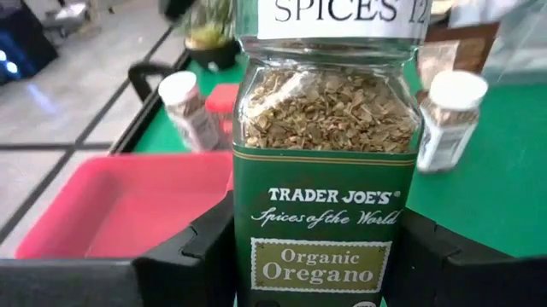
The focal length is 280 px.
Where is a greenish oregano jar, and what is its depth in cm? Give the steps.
Position in the image: (329, 170)
Edges: (234, 150), (416, 155)
Size in pixels = √((416 - 234)² + (155 - 150)²) = 182 px
Real size ≈ 4.0 cm
Depth = focal length · real size / size in pixels = 280 · 4.0 / 182 = 6.2 cm
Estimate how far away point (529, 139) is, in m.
0.339
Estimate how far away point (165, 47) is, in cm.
283.8
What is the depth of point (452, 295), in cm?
5.5
